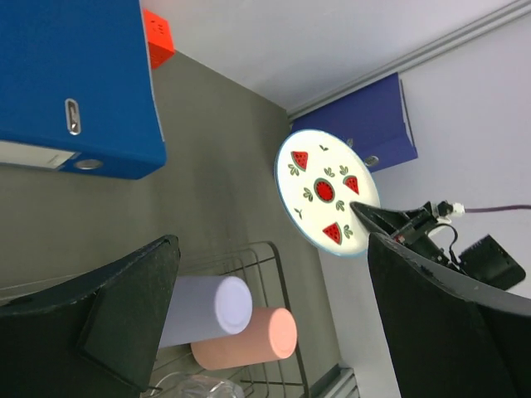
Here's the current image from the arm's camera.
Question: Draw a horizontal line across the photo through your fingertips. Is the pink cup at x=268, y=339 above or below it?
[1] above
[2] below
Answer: 2

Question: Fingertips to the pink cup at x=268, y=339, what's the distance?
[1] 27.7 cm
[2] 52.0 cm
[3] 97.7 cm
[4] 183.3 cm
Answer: 1

